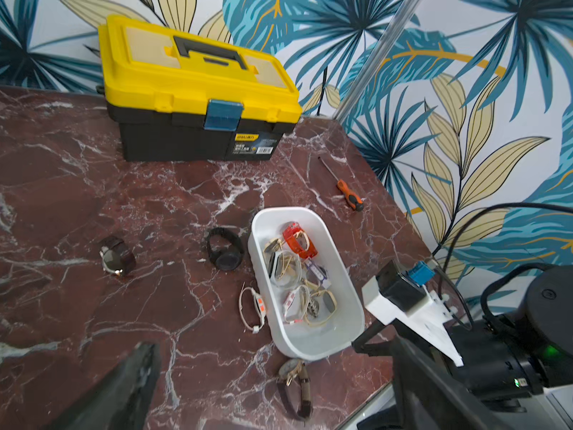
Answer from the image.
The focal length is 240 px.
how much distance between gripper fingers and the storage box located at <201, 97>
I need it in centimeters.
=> 40.6 centimeters
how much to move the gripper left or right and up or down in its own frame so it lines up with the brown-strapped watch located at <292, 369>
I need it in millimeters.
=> Right: 28 millimeters, down: 279 millimeters
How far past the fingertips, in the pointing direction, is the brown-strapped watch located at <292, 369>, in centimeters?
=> 16.7 centimeters
